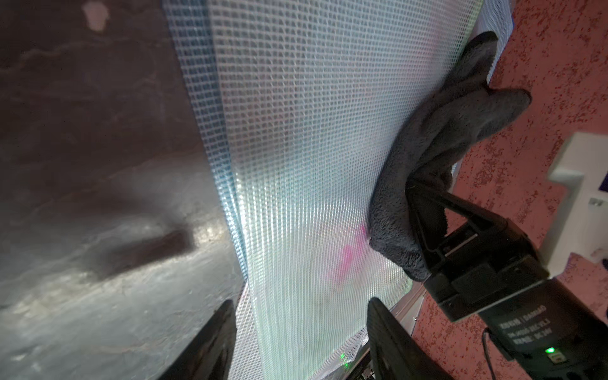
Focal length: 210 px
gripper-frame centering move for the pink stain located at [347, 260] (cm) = right: 5, down: 7
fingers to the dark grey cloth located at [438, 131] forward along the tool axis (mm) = 137
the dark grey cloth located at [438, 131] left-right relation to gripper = right
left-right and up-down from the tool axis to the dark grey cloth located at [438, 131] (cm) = right: 13, up: 4
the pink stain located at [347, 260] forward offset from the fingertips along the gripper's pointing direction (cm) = 10
